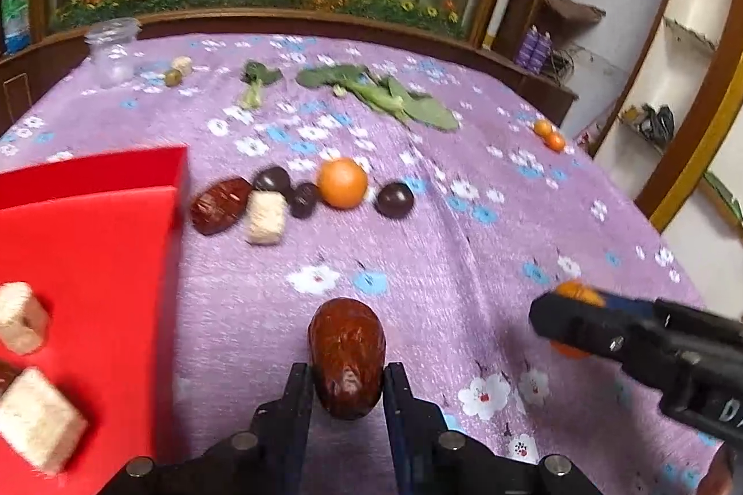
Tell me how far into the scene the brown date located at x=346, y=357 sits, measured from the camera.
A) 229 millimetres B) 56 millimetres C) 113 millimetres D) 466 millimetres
C
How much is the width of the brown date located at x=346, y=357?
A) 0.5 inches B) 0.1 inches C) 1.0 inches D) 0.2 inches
C
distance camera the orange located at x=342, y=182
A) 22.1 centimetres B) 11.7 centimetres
A
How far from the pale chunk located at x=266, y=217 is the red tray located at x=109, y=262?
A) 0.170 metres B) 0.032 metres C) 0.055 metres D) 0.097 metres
D
